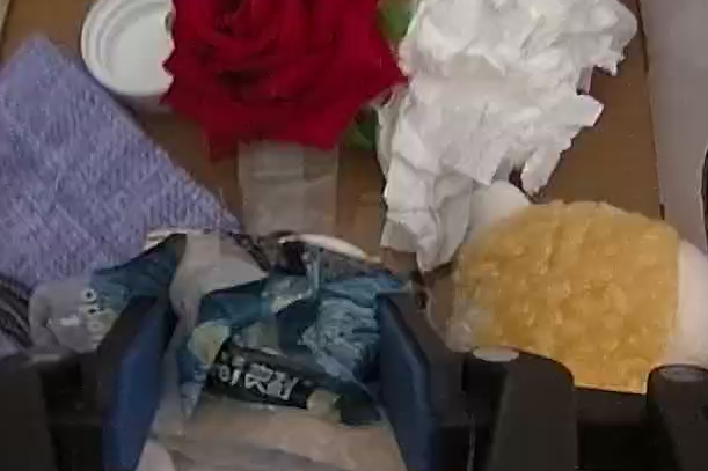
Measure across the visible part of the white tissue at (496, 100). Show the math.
True size ≈ 4.5 cm
Endpoints: (399, 59), (575, 134)
Apparent size = √((575 − 399)² + (134 − 59)²) = 191 px
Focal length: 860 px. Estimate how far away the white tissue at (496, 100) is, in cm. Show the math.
Distance from the camera = focal length × true size / apparent size = 860 × 4.5 / 191 = 20.3 cm
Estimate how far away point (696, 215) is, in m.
0.178
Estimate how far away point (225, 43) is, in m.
0.199
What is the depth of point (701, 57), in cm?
18.2
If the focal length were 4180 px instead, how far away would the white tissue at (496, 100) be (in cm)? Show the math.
Distance from the camera = focal length × true size / apparent size = 4180 × 4.5 / 191 = 98.5 cm
